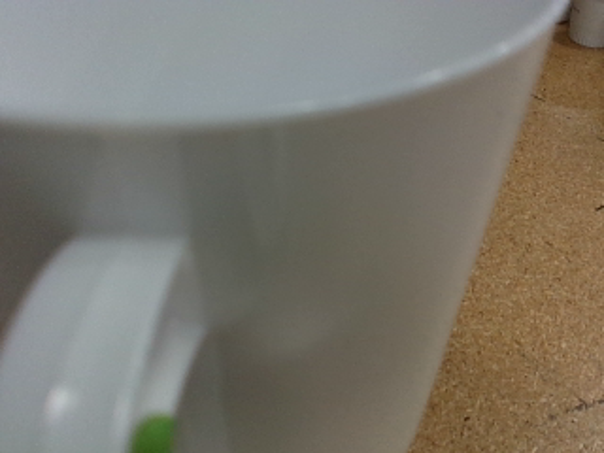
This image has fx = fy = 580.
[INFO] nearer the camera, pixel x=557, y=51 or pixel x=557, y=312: pixel x=557, y=312
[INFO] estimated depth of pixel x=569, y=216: 12 in
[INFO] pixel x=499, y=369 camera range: 10 in
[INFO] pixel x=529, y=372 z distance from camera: 9 in
